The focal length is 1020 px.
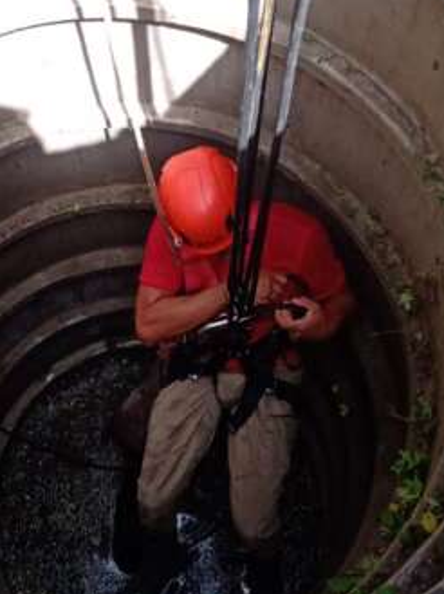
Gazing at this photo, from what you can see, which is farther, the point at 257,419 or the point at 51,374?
the point at 51,374

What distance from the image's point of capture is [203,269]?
548cm

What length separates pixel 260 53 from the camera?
4.26 metres

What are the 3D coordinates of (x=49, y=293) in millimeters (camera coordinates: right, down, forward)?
(-1203, -26, 6999)

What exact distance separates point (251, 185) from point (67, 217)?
2.23m

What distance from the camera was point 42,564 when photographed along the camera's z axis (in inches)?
256

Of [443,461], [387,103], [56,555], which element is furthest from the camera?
[56,555]

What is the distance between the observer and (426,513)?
12.6 ft

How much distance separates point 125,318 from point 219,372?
1931 mm

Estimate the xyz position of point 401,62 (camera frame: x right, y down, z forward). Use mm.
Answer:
(842, -1114, 5004)

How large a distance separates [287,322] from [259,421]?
59 cm

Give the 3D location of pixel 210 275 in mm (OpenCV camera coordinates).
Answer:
(-69, -115, 5492)

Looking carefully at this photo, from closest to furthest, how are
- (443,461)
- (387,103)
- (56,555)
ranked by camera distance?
(443,461), (387,103), (56,555)

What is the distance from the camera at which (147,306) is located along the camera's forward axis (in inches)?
217

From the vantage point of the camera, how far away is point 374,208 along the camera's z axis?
5693mm

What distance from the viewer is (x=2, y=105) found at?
5.95 m

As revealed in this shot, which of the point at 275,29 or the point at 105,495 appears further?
the point at 105,495

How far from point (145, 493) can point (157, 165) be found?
6.92ft

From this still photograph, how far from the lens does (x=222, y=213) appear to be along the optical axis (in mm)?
5203

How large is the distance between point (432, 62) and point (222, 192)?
1.16m

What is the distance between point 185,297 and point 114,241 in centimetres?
169

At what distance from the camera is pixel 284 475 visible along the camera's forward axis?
566 cm
